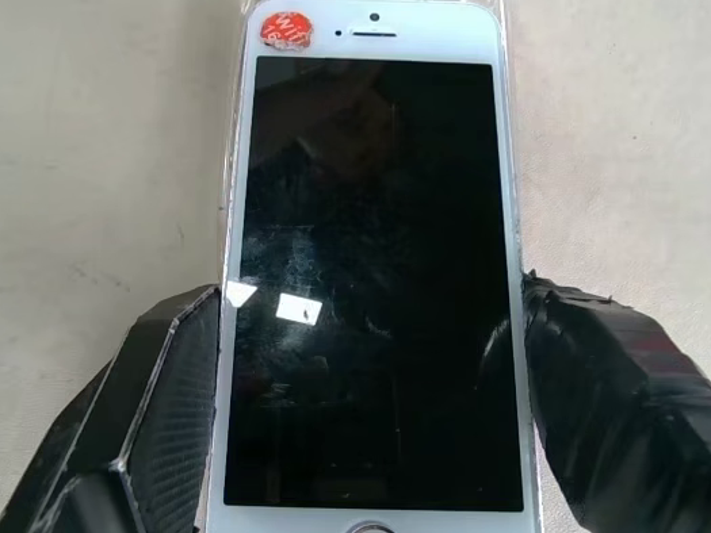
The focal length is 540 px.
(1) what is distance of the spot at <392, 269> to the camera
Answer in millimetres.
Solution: 100
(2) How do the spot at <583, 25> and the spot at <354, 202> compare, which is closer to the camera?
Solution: spot at <354, 202>
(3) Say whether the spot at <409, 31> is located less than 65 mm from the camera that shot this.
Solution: No
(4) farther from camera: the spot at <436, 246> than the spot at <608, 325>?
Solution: Yes
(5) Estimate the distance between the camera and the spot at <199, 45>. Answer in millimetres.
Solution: 119
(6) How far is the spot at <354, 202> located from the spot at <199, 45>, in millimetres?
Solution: 55
